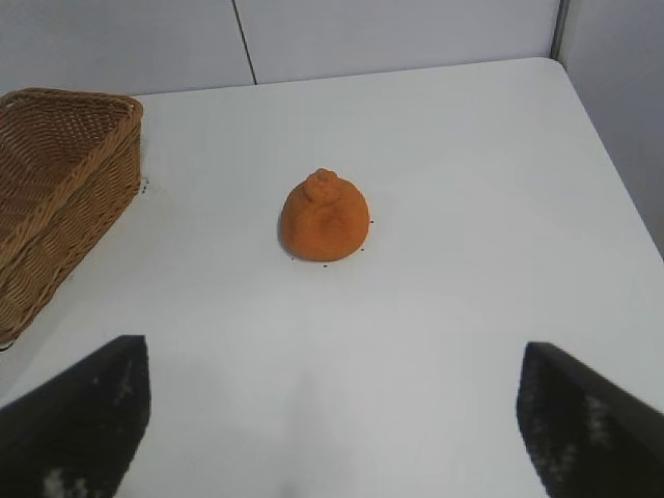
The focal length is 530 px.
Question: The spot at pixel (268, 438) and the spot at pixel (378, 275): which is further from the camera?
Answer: the spot at pixel (378, 275)

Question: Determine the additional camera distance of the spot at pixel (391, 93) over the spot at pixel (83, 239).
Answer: 164 millimeters

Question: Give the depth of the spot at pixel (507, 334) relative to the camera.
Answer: 406 millimeters

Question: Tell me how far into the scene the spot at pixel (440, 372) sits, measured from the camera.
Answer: 389 millimeters

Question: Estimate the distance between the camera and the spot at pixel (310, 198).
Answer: 460 millimeters

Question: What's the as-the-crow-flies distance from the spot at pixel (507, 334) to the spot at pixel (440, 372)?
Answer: 62 millimeters

